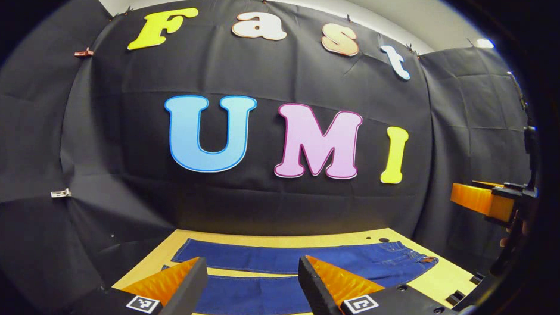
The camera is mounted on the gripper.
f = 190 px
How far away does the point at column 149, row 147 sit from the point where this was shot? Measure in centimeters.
61.8 centimeters

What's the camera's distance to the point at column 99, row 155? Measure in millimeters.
558 millimeters

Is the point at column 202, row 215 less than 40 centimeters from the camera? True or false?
False

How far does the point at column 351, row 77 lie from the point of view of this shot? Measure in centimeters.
79.6 centimeters

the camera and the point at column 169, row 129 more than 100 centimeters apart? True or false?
False

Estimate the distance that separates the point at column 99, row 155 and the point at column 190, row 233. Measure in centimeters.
59.8 centimeters

